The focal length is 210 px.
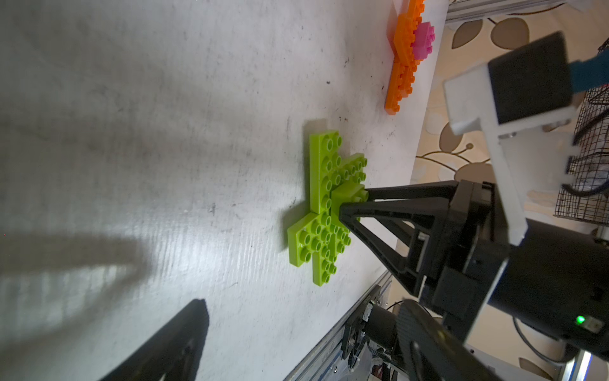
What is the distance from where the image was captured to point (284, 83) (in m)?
0.146

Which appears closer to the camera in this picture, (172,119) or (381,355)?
(172,119)

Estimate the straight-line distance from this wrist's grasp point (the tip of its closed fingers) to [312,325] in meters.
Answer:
0.198

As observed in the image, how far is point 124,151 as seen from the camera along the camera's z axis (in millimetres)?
84

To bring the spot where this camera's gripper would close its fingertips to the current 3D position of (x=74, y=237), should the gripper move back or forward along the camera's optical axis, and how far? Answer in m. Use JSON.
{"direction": "back", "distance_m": 0.018}

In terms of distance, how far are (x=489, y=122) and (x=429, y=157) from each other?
63.7 centimetres

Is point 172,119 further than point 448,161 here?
No

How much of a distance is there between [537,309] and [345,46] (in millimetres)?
226

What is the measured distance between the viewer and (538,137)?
0.367ft

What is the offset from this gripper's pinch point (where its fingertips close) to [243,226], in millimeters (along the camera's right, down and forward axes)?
(-40, -28, 47)

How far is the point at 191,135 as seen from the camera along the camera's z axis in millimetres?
104

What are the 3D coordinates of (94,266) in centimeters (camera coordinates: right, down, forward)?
(-8.2, 2.8, 8.4)

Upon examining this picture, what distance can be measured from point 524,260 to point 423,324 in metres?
0.103

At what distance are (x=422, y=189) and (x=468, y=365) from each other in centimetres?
15.3

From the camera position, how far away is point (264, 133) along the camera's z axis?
0.141 m

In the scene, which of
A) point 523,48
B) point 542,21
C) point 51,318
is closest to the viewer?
point 51,318

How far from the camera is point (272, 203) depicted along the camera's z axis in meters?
0.160

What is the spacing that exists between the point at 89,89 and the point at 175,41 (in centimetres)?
3.7

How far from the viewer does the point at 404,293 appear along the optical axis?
69.9 cm

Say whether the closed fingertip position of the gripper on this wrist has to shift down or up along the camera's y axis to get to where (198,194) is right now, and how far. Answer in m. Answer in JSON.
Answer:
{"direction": "up", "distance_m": 0.049}

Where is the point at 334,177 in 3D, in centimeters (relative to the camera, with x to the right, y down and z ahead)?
(2.7, -1.1, 18.7)

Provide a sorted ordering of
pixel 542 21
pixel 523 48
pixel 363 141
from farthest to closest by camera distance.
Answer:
pixel 542 21
pixel 363 141
pixel 523 48

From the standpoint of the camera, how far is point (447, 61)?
652 millimetres

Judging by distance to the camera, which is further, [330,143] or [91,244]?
[330,143]

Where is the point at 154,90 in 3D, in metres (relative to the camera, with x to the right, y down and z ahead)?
(-0.062, -0.039, 0.088)

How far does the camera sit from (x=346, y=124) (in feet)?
0.757

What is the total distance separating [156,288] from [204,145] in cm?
7.0
